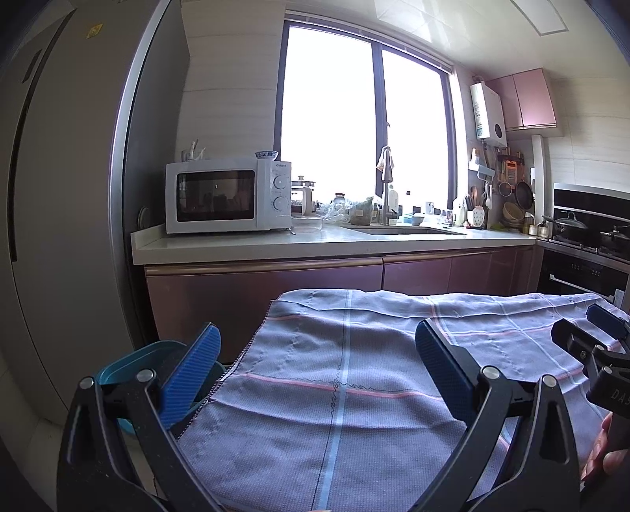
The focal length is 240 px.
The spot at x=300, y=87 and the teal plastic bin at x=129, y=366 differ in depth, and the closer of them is the teal plastic bin at x=129, y=366.
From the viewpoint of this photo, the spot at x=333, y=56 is 122.4 cm away.
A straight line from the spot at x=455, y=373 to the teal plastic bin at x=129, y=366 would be 47.2 cm long.
